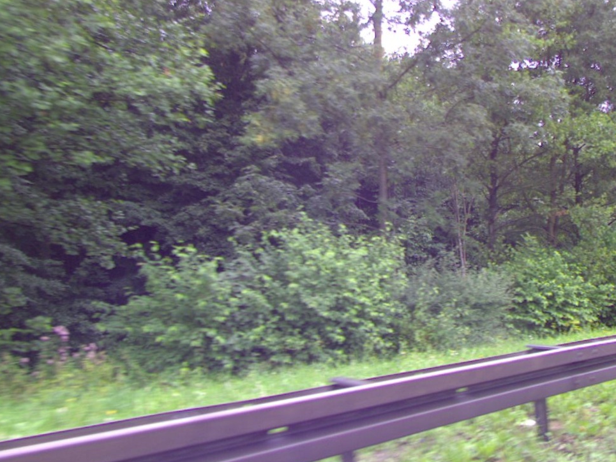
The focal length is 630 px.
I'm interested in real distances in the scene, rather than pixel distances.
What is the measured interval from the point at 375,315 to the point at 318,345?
1545 millimetres

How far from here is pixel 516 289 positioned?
1440cm

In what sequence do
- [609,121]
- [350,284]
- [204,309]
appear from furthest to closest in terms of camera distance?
[609,121], [350,284], [204,309]

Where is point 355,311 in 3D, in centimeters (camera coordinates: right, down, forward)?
(74, 121, 983)

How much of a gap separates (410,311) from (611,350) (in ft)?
11.2

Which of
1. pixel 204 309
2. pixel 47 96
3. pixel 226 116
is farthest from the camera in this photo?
pixel 226 116

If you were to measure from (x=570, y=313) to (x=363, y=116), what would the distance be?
6.46 metres

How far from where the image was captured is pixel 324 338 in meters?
10.1

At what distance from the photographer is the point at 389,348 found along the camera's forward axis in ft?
38.9

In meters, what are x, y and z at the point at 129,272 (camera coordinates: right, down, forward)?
(-6.72, 1.50, 24.02)

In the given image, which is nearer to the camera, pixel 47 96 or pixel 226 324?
pixel 47 96

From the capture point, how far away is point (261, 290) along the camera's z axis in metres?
10.2

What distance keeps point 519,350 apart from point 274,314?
3.90 m

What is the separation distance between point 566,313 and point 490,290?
293 cm

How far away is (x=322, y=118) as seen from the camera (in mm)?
11797

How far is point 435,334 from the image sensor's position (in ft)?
35.4

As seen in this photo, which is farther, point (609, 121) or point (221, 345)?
point (609, 121)

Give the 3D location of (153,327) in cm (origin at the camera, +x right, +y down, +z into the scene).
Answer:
(-216, 129, 883)

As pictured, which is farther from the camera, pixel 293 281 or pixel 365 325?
pixel 365 325

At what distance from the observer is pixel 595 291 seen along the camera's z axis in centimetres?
1480

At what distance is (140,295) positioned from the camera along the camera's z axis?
32.7ft

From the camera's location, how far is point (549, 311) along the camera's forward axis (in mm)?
14016

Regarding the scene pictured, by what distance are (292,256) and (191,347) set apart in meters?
2.29
